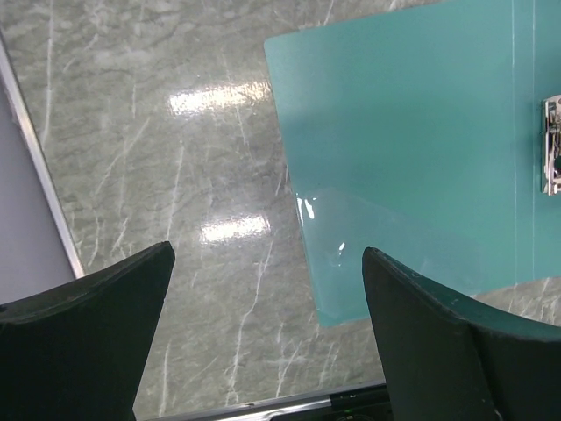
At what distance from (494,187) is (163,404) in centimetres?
45.3

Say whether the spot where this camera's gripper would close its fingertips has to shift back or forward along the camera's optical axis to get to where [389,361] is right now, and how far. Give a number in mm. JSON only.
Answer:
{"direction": "back", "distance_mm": 37}

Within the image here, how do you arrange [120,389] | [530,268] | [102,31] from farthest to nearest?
[530,268]
[102,31]
[120,389]

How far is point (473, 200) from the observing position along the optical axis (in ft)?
1.192

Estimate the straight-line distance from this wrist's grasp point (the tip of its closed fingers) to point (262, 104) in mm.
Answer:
213

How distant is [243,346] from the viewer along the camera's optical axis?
0.395m

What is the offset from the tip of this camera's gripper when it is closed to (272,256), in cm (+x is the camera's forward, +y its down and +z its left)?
(21.7, 2.9, 0.2)

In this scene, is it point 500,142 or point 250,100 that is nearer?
point 250,100

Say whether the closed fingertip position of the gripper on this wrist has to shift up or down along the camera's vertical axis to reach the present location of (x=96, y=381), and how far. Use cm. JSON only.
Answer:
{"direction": "down", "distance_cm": 2.7}

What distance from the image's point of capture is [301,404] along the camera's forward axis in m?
0.423

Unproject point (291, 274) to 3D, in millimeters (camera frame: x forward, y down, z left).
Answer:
(374, 67, -13)

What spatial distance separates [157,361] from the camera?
39.3 centimetres

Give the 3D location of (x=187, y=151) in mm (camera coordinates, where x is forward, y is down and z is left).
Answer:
(332, -59, 89)

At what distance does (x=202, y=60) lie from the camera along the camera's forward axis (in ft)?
1.023

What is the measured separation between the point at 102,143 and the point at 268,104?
0.535ft

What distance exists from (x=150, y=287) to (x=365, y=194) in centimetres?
27.0

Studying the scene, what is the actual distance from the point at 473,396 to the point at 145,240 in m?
0.337

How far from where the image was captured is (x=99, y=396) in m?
0.092

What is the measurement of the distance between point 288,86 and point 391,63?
0.099m

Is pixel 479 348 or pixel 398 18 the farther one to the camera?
pixel 398 18

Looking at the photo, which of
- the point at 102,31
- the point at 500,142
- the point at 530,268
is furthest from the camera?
the point at 530,268

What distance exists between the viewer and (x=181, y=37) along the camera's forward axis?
30.5 centimetres

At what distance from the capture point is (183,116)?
0.323 metres

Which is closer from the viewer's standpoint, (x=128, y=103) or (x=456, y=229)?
(x=128, y=103)

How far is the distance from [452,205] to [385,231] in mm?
77

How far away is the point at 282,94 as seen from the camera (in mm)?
324

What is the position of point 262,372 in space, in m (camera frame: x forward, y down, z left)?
(0.406, 0.190, 0.020)
